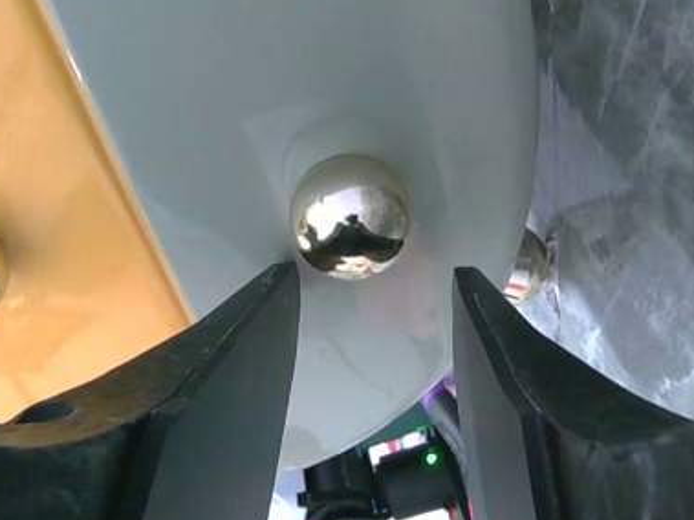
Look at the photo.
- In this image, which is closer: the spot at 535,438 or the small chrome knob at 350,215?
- That's the spot at 535,438.
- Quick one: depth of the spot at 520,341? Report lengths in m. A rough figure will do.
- Its depth is about 0.10 metres.
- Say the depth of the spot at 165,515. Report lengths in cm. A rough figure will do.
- Around 7 centimetres.
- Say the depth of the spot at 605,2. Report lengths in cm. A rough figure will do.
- It's roughly 14 centimetres from the lens.
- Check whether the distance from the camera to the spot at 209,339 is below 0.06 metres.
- no
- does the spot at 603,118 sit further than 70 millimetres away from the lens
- yes
